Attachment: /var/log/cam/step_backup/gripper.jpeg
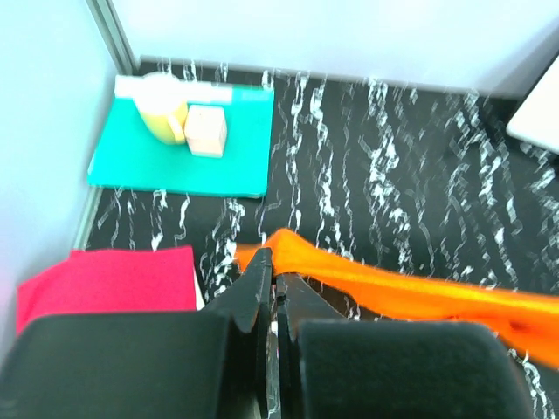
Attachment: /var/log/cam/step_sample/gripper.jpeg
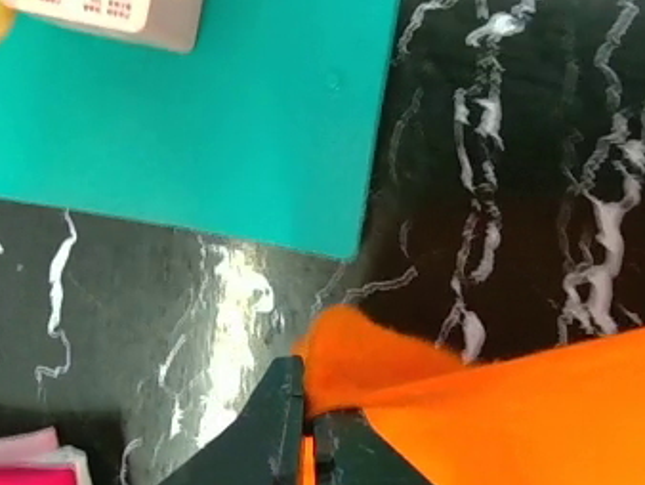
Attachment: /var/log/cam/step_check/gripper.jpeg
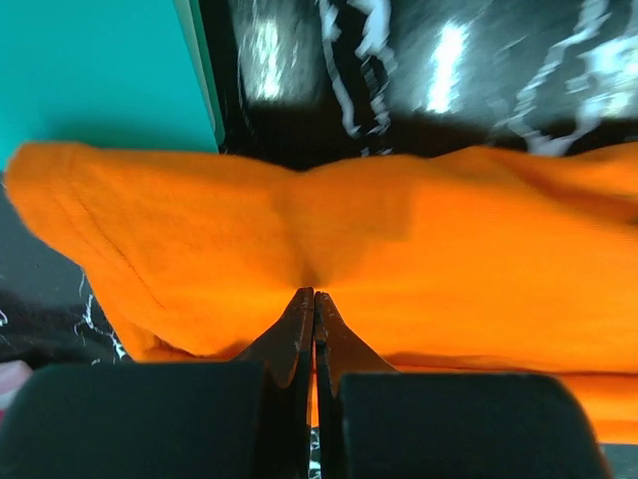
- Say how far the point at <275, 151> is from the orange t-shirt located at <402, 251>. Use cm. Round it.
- About 5 cm.
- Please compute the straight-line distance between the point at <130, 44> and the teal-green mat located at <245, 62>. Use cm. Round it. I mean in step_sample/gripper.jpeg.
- They're about 5 cm apart.
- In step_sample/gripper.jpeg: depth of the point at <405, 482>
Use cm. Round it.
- About 9 cm from the camera.
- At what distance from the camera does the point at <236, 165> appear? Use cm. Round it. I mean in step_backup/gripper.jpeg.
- I'd estimate 62 cm.
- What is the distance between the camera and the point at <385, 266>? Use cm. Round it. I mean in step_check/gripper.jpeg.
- Roughly 14 cm from the viewpoint.
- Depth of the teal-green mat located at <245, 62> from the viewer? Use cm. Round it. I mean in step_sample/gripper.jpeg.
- It's roughly 33 cm from the lens.
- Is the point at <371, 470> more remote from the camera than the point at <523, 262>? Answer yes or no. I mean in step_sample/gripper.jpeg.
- No
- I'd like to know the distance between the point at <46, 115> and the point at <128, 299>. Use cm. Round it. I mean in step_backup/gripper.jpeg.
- Straight line: 29 cm.
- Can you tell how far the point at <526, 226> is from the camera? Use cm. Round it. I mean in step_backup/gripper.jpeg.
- It's 63 cm away.
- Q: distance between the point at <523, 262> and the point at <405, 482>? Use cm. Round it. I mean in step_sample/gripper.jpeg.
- roughly 26 cm
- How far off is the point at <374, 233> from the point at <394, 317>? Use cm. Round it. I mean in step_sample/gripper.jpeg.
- I get 4 cm.
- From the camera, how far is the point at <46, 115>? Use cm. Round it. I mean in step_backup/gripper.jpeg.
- I'd estimate 49 cm.
